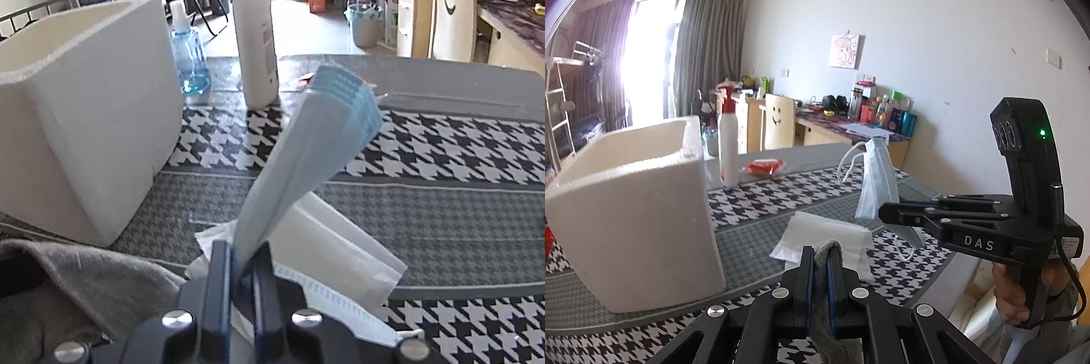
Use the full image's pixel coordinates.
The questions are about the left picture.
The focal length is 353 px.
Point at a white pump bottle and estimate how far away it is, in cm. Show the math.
Position in the image: (255, 39)
Edge pixels: (234, 27), (272, 24)
Apparent size = sqrt((272 - 234)**2 + (27 - 24)**2) = 38 px
Actual size ~ 4.2 cm
Depth = focal length * actual size / apparent size = 353 * 4.2 / 38 = 39.0 cm
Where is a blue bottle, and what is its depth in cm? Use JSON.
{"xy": [190, 56], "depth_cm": 45.3}
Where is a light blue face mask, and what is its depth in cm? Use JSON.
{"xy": [308, 148], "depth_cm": 11.5}
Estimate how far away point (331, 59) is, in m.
0.51
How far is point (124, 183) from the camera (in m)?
0.29
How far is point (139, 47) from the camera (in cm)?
28.4
